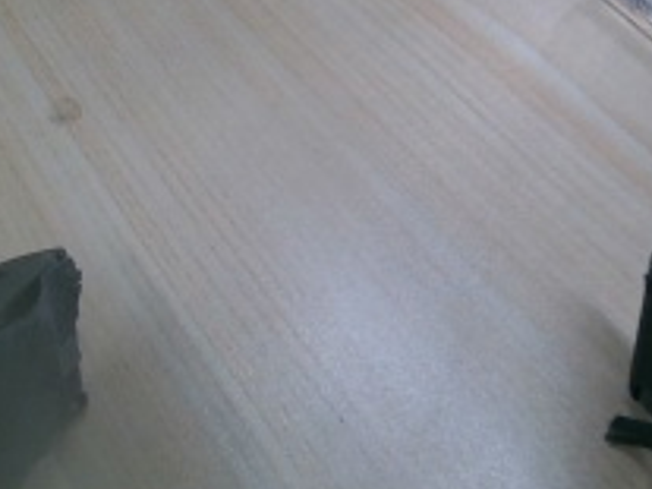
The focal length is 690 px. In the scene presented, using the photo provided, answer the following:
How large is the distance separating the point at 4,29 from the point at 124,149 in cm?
4.1

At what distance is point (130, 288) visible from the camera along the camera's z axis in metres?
0.108

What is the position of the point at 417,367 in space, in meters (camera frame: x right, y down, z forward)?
(0.014, 0.018, 0.104)

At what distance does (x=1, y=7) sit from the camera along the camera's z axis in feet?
0.448

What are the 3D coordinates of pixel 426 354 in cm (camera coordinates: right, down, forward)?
(1.5, 1.7, 10.5)

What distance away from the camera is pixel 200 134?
0.403 ft

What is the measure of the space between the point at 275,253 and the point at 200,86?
0.038 m

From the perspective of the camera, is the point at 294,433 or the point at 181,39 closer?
the point at 294,433

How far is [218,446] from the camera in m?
0.097

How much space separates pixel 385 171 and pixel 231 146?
0.091 ft

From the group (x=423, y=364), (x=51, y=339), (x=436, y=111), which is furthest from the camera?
(x=436, y=111)

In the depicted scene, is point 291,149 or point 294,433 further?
point 291,149

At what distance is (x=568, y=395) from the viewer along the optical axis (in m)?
0.102

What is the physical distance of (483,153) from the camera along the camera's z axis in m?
0.123

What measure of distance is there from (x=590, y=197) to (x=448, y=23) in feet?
0.149

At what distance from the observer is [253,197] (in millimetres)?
117

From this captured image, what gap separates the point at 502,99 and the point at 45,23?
0.298 feet

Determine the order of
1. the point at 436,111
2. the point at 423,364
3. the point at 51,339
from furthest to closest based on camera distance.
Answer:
the point at 436,111 > the point at 423,364 > the point at 51,339

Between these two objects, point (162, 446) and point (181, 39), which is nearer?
point (162, 446)

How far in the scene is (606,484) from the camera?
9.7 centimetres

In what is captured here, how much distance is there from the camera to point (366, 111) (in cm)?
12.6

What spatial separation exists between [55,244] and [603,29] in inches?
4.40

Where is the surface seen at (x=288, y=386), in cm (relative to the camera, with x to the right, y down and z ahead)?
(-0.6, 2.1, 10.2)
